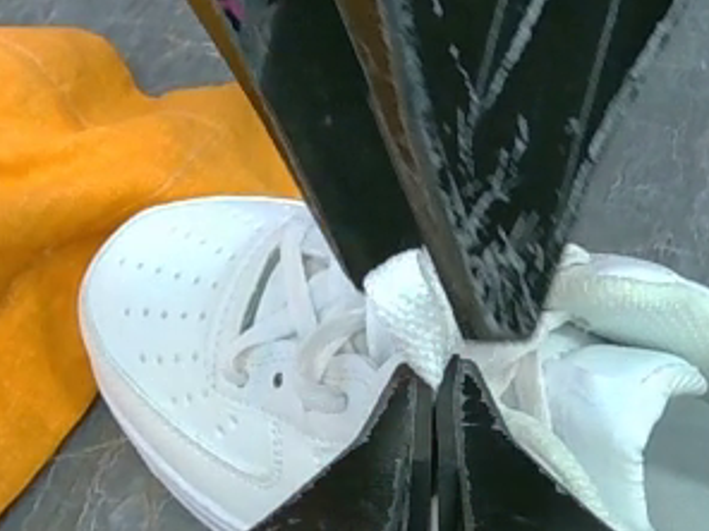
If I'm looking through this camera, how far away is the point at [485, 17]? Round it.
~5 inches.
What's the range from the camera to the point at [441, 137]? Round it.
~5 inches.
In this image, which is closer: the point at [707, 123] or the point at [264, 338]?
The point at [264, 338].
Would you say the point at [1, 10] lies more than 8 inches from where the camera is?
Yes.
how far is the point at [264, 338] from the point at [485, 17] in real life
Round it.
~5 inches.
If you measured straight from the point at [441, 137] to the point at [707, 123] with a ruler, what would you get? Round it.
~9 inches.
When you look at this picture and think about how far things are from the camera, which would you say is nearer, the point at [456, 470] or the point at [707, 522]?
The point at [456, 470].
